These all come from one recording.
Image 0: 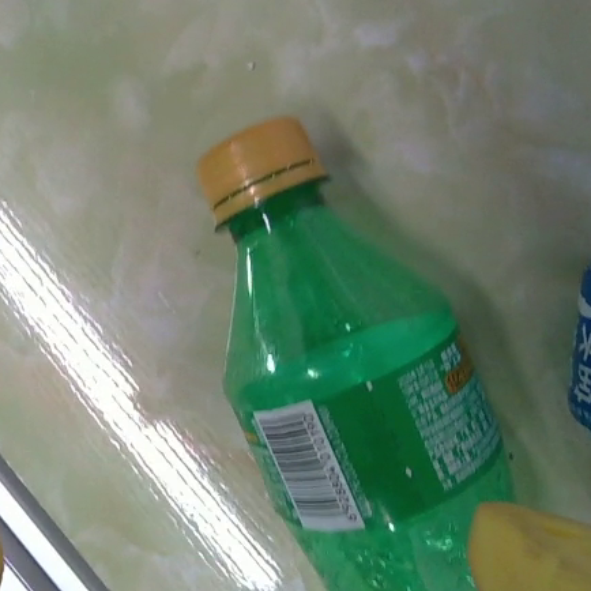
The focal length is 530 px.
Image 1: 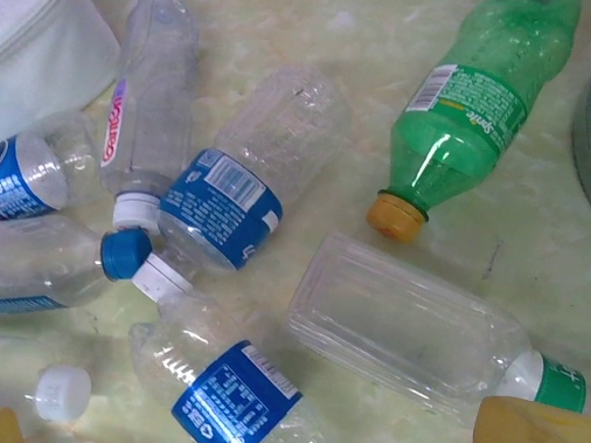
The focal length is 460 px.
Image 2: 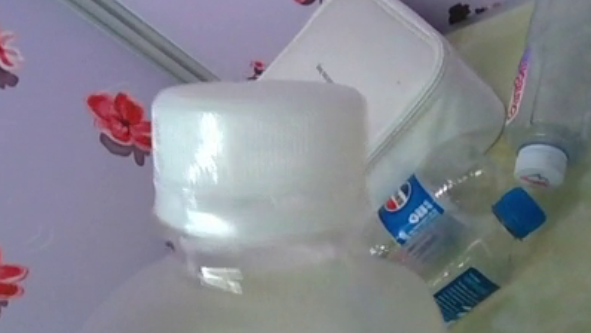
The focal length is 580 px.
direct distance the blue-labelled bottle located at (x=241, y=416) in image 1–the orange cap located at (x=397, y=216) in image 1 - 13 cm
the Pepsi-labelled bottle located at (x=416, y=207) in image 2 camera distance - 42 cm
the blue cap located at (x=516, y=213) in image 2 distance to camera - 38 cm
